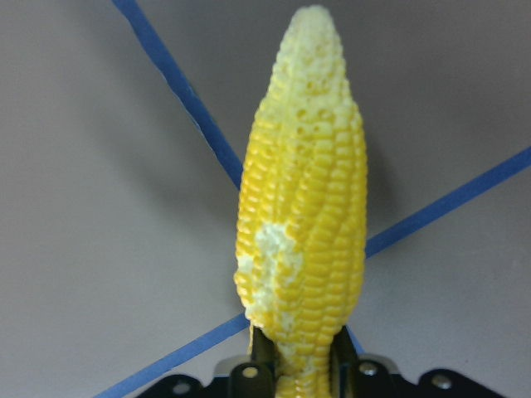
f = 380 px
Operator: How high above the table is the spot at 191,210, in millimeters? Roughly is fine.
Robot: roughly 0 mm
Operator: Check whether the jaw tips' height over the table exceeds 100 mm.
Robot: no
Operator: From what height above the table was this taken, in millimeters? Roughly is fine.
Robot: roughly 216 mm
